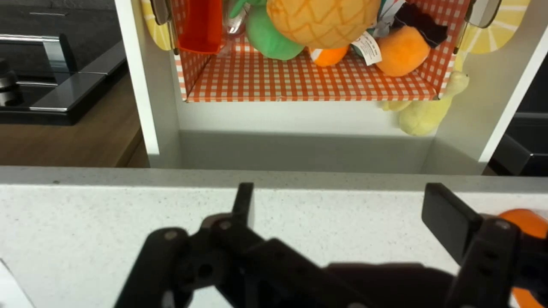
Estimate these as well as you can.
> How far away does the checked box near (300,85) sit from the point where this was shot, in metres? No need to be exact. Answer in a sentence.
The z-distance from the camera to the checked box near (300,85) is 0.32 metres.
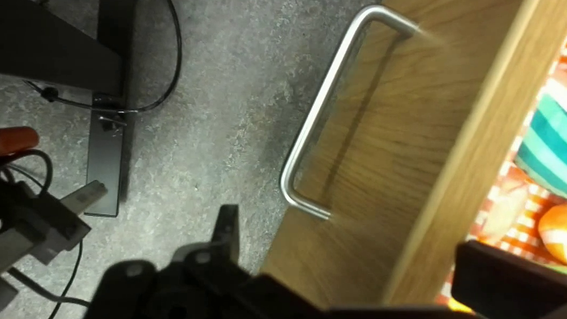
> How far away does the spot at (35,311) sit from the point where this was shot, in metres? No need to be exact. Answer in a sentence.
The z-distance from the camera to the spot at (35,311) is 0.91 metres.
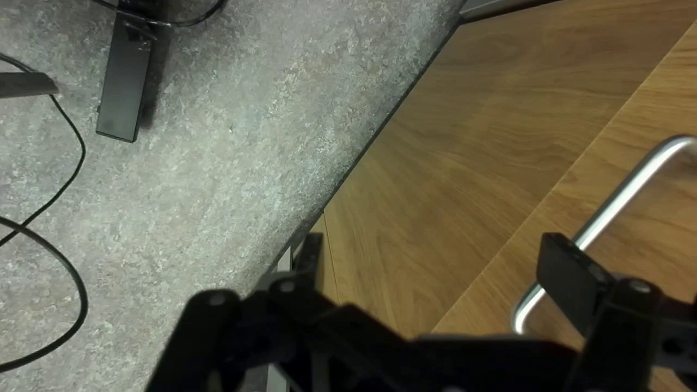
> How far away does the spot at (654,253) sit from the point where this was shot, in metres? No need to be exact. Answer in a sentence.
The z-distance from the camera to the spot at (654,253) is 0.17 metres.
